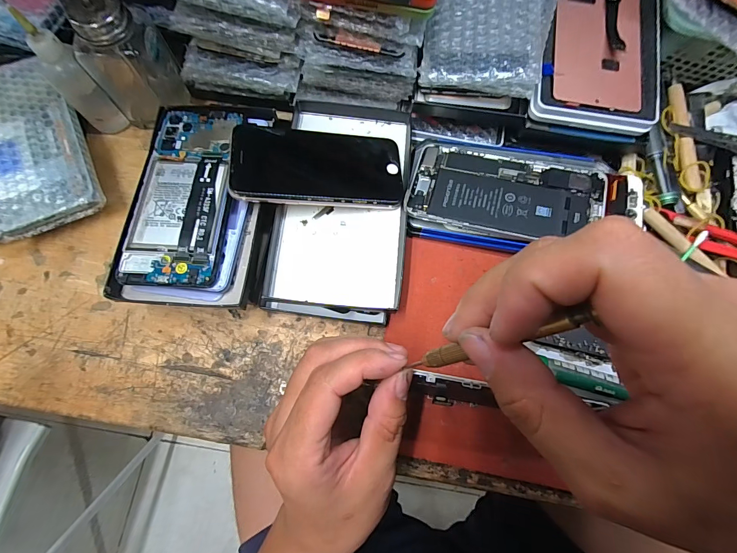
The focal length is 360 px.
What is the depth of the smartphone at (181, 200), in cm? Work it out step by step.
Edges: (214, 110), (168, 286)
Actual size across the view ≈ 14.1 cm
Apparent size = √((214 − 168)² + (286 − 110)²) = 182 px
Distance = focal length × actual size ÷ apparent size = 360 × 14.1 ÷ 182 = 27.9 cm
